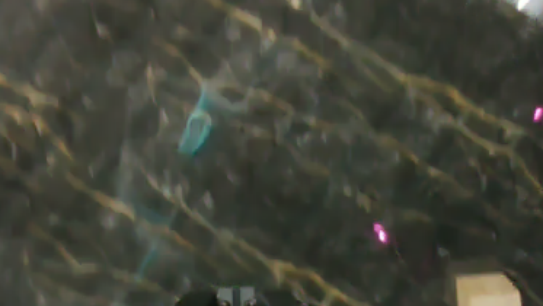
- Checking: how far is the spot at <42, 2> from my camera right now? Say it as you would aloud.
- thirty-six centimetres
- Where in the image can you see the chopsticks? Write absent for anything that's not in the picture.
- absent
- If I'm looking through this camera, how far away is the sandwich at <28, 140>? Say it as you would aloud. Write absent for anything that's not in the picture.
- absent
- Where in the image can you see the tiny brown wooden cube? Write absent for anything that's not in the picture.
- <489, 303>
